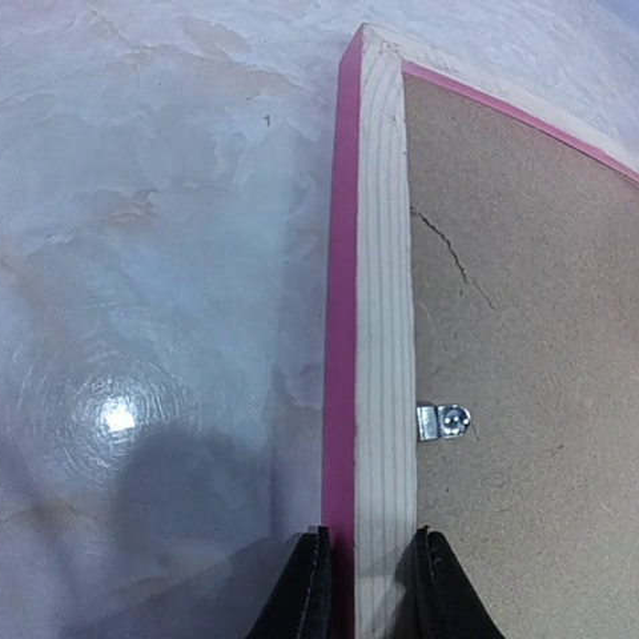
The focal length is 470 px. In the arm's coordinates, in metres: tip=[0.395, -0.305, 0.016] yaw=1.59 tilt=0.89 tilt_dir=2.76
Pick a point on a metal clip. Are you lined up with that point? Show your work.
Metal clip: pixel (438, 422)
Where the gripper would land if lowered vertically: (370, 553)
Error right in the image ≈ 0.020 m
Error up in the image ≈ 0.030 m
Image right, in the arm's axes = (cos(yaw), sin(yaw)) = (cos(1.59), sin(1.59)) = (-0.019, 1.000)
Image up, in the arm's axes = (-sin(yaw), cos(yaw)) = (-1.000, -0.019)
Move = error right × image right + error up × image up = 0.020 × (-0.019, 1.000) + 0.030 × (-1.000, -0.019) = (-0.030, 0.019) m
Target = tip + move = (0.395, -0.305) + (-0.030, 0.019) = (0.365, -0.286) m
Length of the move = √((-0.030)² + 0.019²) = 0.036 m
Lined up (within 0.02 m)? 0.036 ≥ 0.02, so no
